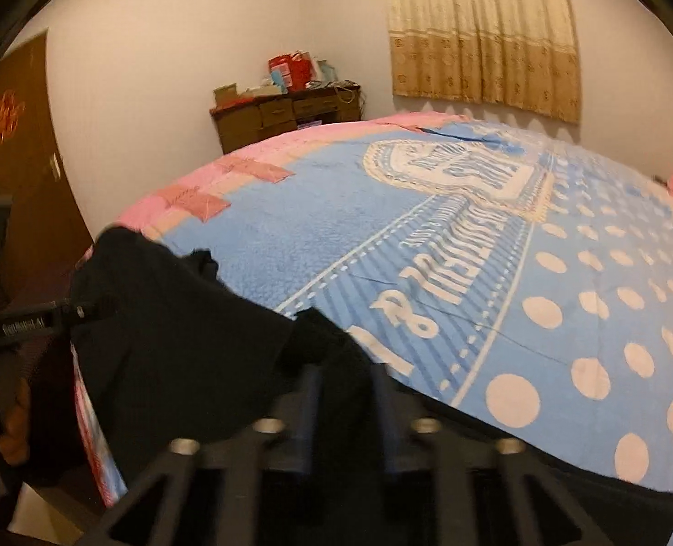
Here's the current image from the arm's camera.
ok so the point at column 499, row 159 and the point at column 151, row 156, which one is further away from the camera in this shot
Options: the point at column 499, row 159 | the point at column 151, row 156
the point at column 151, row 156
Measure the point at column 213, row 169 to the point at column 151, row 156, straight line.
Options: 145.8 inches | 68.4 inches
68.4 inches
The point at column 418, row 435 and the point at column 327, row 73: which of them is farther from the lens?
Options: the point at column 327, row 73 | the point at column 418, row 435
the point at column 327, row 73
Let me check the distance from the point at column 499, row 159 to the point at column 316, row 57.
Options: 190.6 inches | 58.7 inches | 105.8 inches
105.8 inches
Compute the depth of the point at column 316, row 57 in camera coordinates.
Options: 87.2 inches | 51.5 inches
87.2 inches
